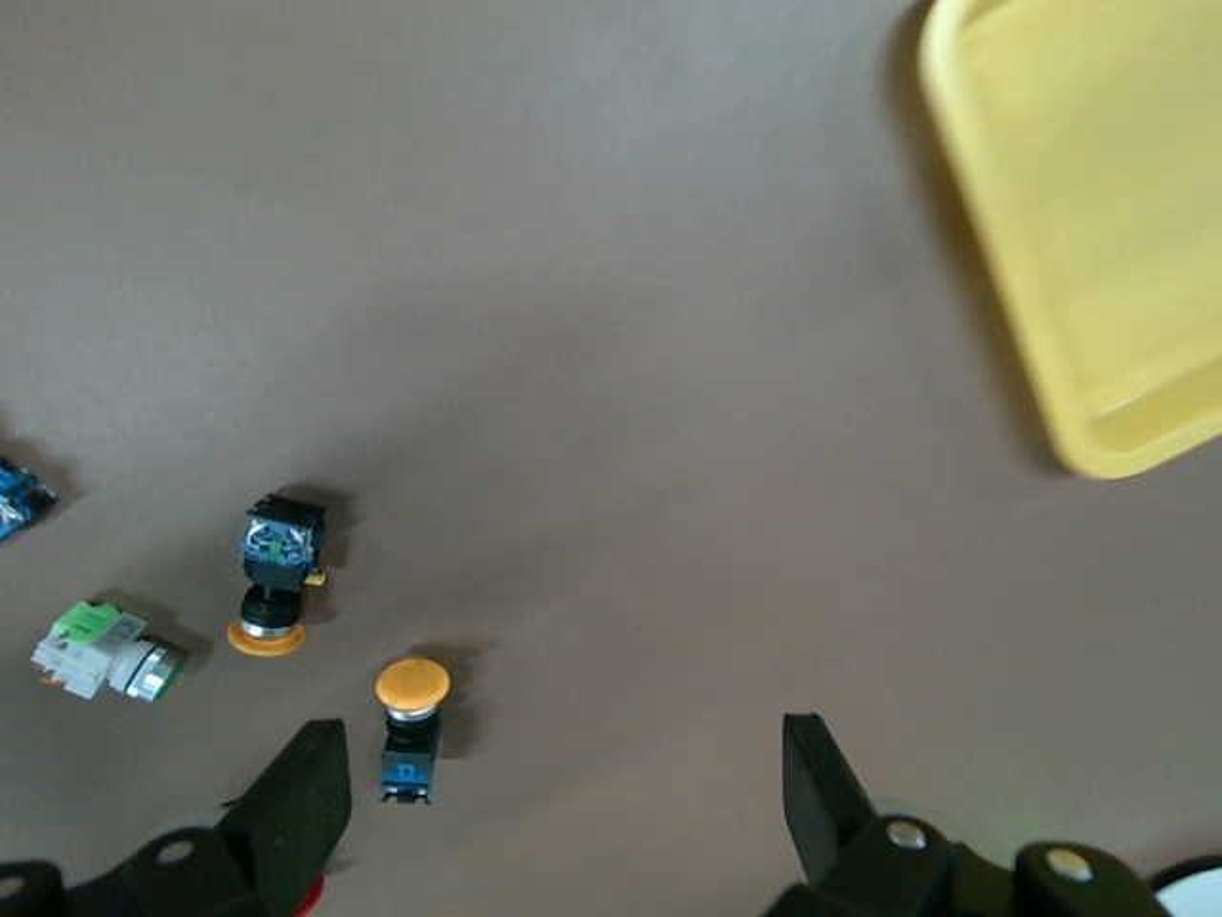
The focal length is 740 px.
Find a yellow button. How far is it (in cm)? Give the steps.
Pixel: (413, 686)
Edge pixels: (377, 684), (449, 684)
Apparent size = 449 − 377 = 72 px
True size ≈ 3.9 cm
Depth = focal length × true size / apparent size = 740 × 3.9 / 72 = 40.1 cm
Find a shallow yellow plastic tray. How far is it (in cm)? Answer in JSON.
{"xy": [1075, 109], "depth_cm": 35.1}
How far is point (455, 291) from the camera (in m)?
0.36
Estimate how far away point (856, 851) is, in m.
0.10
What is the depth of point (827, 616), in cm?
43.6
